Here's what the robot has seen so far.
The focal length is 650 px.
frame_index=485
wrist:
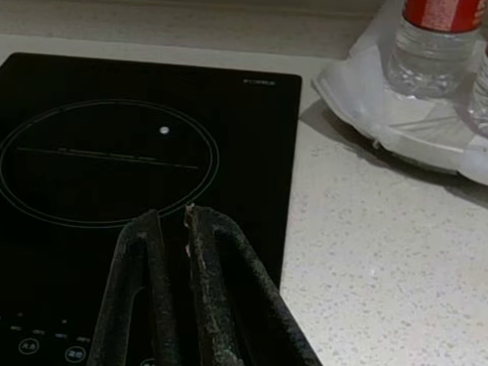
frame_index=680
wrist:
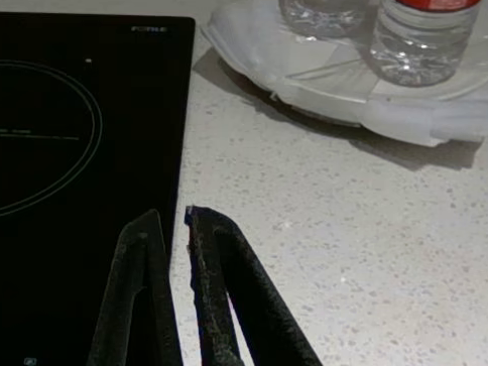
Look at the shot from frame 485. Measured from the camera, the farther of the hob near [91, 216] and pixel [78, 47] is pixel [78, 47].
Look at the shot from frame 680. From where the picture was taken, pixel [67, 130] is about 19 inches away.
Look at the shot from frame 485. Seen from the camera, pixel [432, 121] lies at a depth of 22 inches.
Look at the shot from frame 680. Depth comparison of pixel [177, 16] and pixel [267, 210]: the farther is pixel [177, 16].
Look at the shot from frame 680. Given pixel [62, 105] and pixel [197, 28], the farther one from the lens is pixel [197, 28].
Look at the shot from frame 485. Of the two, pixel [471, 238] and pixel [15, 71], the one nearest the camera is pixel [471, 238].
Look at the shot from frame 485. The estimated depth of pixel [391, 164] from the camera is 23 inches.
